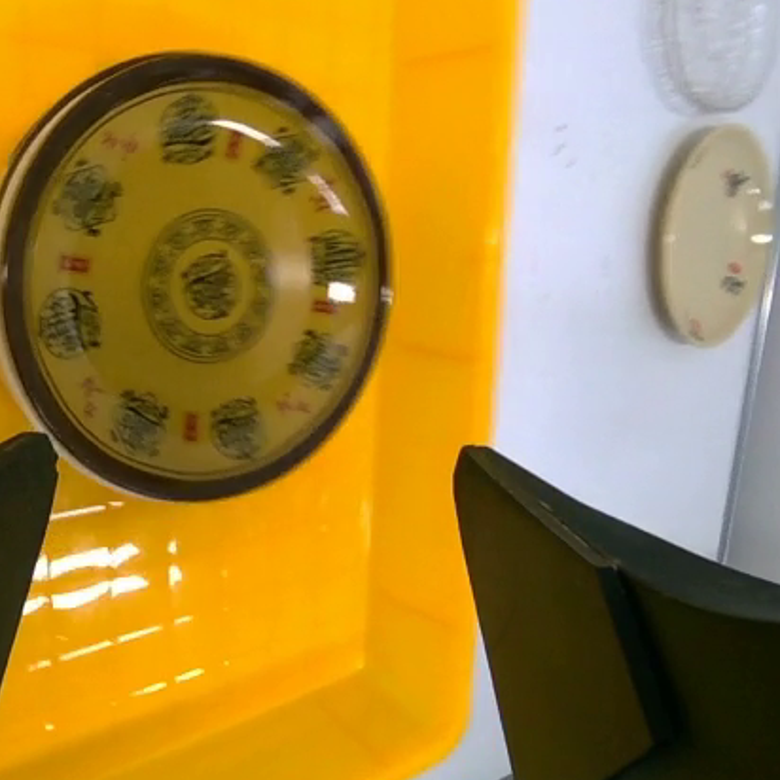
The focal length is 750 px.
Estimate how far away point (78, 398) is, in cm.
23.8
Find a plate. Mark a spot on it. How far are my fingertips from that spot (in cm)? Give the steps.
Where the fingertips would meet: at (249, 455), depth ≈ 14.9 cm
Plate: at (720, 222), depth ≈ 53.2 cm
Forward = object depth − fingertip depth = 53.2 − 14.9 = 38.3 cm
Right of the fingertips ≈ 32.3 cm
Down from the fingertips ≈ -12.5 cm
Distance = √(forward² + right² + down²) = √(38.3² + 32.3² + (-12.5)²) = 51.6 cm
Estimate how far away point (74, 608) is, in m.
0.279
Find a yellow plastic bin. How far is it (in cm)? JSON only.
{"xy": [256, 654], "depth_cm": 33.7}
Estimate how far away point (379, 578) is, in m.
0.360
